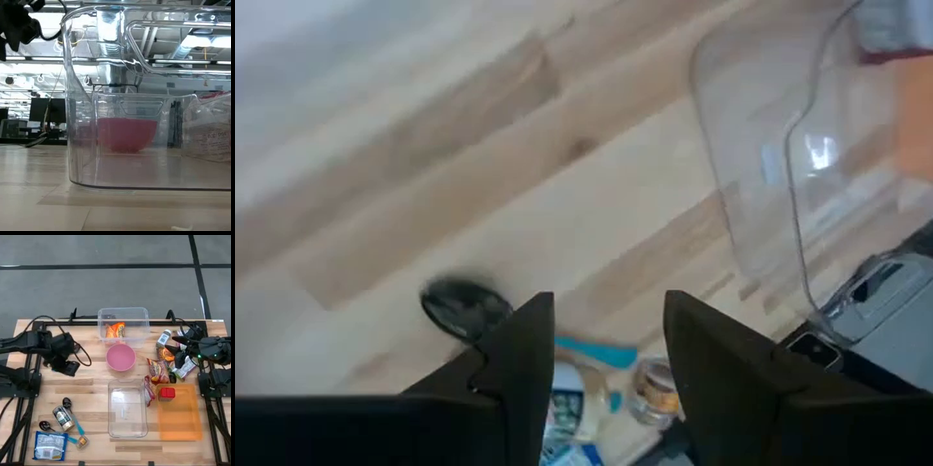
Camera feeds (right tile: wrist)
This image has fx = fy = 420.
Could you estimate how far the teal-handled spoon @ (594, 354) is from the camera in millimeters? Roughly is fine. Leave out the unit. 355
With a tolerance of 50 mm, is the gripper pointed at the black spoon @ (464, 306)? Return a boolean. false
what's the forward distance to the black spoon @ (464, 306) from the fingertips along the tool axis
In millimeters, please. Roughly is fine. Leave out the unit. 149
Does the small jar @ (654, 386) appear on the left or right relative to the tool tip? right
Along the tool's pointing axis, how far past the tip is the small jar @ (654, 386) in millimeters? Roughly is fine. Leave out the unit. 203
